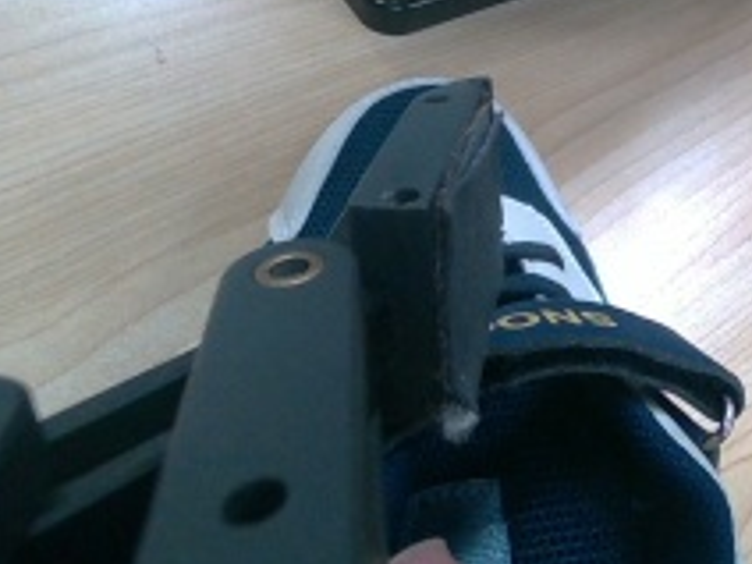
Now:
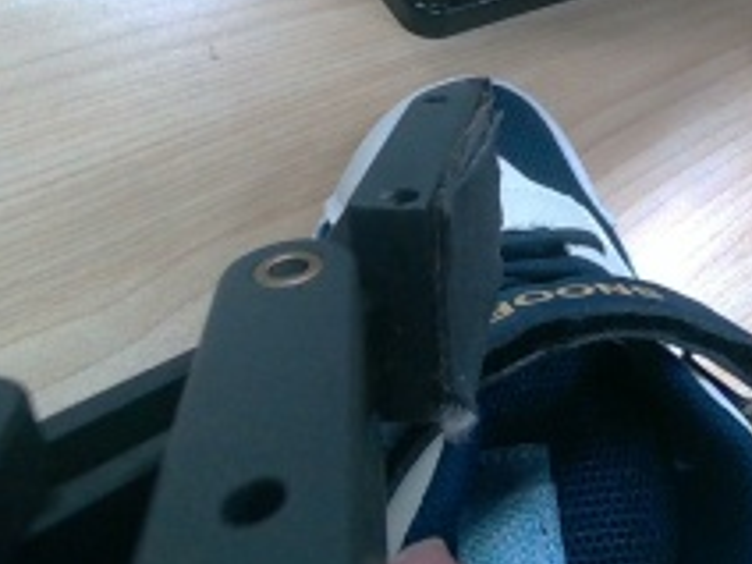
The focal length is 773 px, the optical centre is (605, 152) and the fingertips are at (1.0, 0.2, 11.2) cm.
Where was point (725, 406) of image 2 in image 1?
[683, 444]
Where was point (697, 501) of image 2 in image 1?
[656, 541]
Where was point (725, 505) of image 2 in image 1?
[686, 545]
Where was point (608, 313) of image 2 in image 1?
[552, 347]
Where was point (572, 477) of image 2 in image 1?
[526, 514]
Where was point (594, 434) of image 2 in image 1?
[548, 469]
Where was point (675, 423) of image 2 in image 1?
[632, 461]
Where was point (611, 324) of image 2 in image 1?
[556, 358]
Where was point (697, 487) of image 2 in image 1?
[656, 527]
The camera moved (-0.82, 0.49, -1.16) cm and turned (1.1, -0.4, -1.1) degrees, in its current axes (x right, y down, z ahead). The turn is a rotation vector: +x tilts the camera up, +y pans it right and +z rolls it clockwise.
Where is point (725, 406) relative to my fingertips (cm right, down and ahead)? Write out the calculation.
Same point in image 1: (683, 444)
Lens distortion: small
Without the rotation = (683, 444) rotated by (-1.1, 0.4, 1.1) degrees = (683, 463)
Shift in y = 463 - 406 = 57 px
Pixels from centre = 463 - 152 = 311 px
Depth = (focal length * move down - pixels from centre * move ahead) / shift = (773 * 0.49 - 311 * (-1.16)) / 57 = (378.77 - (-360.76)) / 57 = 739.53 / 57 = 13.0 cm
Right of the camera = (x - centre x) * depth / focal length = (725 - 605) * 13.0 / 773 = 2.0 cm
Down from the camera = (y - centre y) * depth / focal length = (406 - 152) * 13.0 / 773 = 4.3 cm
From the fingertips = (right, down, depth) - fingertips = (2.0, 4.3, 13.0) - (1.0, 0.2, 11.2) = (1.0, 4.1, 1.8) cm
Between the fingers? no
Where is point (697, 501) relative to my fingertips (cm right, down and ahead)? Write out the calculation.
Same point in image 1: (656, 541)
Lens distortion: small
Without the rotation = (656, 541) rotated by (-1.1, 0.4, 1.1) degrees = (654, 561)
Shift in y = 561 - 501 = 60 px
Pixels from centre = 561 - 152 = 409 px
Depth = (focal length * move down - pixels from centre * move ahead) / shift = (773 * 0.49 - 409 * (-1.16)) / 60 = (378.77 - (-474.44)) / 60 = 853.21 / 60 = 14.2 cm
Right of the camera = (x - centre x) * depth / focal length = (697 - 605) * 14.2 / 773 = 1.7 cm
Down from the camera = (y - centre y) * depth / focal length = (501 - 152) * 14.2 / 773 = 6.4 cm
From the fingertips = (right, down, depth) - fingertips = (1.7, 6.4, 14.2) - (1.0, 0.2, 11.2) = (0.7, 6.2, 3.0) cm
Between the fingers? no
